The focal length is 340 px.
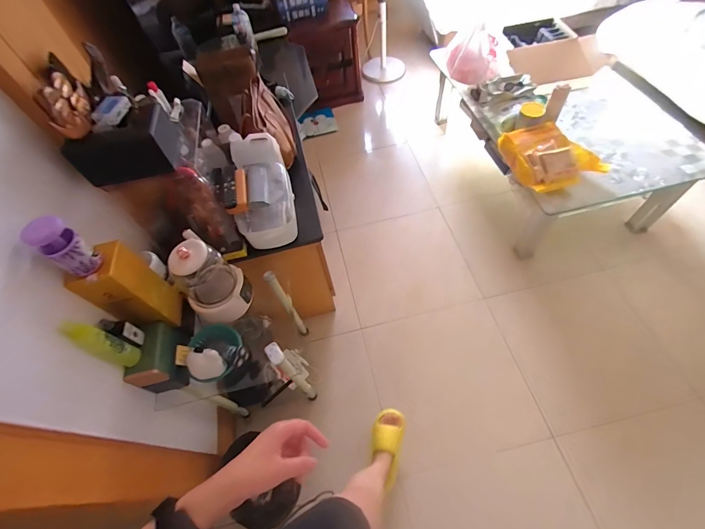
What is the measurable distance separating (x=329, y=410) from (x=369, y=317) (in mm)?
432

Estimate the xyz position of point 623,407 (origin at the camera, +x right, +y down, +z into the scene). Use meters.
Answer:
(1.054, 0.554, 1.309)

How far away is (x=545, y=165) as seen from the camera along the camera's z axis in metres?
1.295

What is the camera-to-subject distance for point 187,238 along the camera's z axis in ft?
3.036

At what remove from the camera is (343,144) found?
215.5 cm

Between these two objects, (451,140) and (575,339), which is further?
(451,140)

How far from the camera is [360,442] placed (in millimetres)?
1271

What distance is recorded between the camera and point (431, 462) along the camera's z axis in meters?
1.220

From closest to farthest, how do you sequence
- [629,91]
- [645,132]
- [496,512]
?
[496,512] < [645,132] < [629,91]

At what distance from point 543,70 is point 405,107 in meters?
0.966

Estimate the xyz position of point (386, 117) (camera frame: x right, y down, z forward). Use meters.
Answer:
(0.266, -1.156, 2.646)

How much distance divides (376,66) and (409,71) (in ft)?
0.889

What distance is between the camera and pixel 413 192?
1920 millimetres

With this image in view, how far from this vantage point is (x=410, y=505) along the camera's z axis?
1.159 metres

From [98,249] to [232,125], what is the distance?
88.2 cm

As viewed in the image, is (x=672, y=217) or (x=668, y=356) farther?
(x=672, y=217)

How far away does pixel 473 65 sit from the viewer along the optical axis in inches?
64.74

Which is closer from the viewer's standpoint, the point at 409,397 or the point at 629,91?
the point at 409,397

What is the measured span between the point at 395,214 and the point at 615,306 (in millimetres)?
1091

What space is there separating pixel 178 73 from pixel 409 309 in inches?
55.59

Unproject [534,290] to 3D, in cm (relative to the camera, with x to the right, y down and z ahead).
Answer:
(84.0, 12.1, 155.7)

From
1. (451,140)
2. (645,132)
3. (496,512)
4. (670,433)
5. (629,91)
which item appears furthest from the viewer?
(451,140)

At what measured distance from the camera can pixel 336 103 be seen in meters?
2.408
